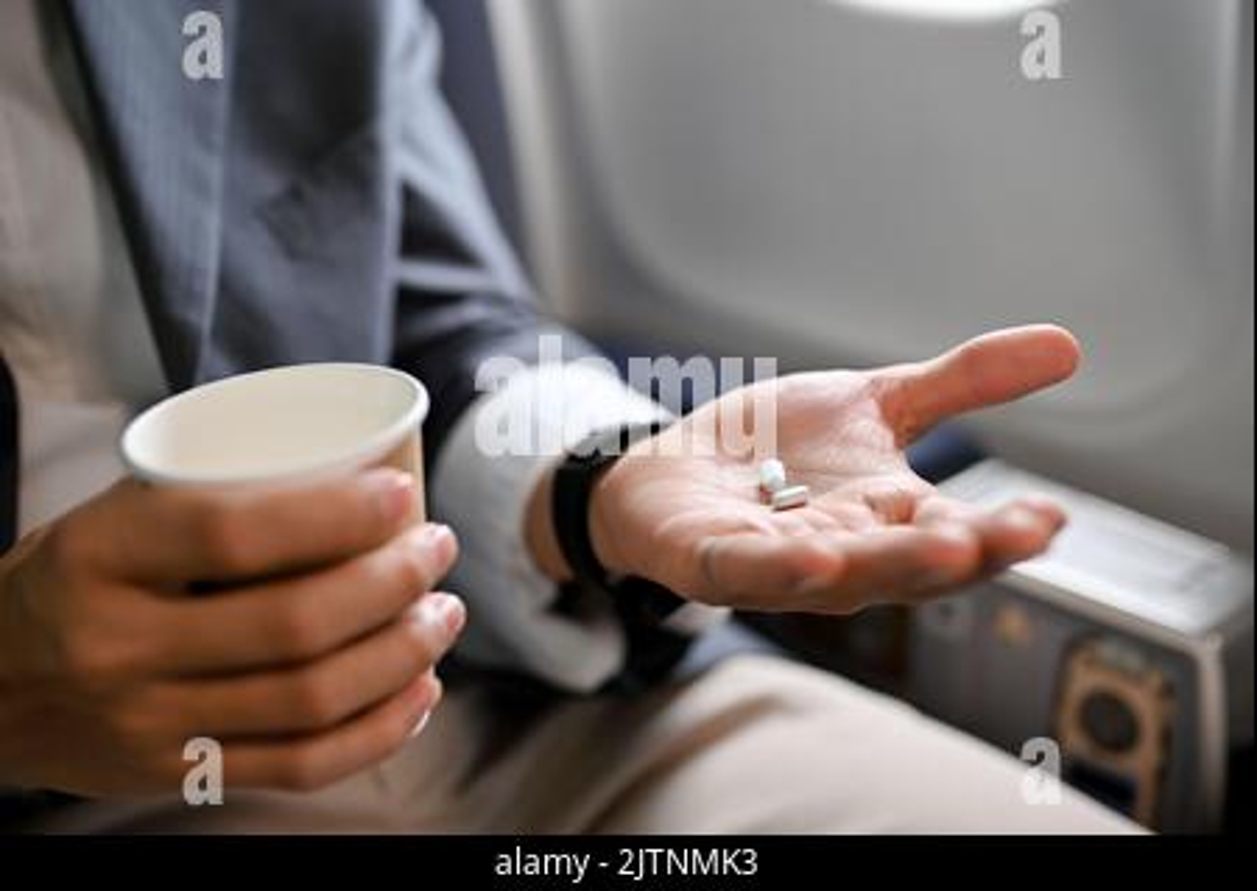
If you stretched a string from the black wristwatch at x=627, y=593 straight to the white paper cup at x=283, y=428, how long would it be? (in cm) 14
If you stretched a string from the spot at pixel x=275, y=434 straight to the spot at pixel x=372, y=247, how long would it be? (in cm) 16
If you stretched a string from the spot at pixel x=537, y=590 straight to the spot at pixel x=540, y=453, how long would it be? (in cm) 4
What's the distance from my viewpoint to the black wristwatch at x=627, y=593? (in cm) 66
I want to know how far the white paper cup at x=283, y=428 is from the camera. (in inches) 22
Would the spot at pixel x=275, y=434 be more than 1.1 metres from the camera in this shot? no
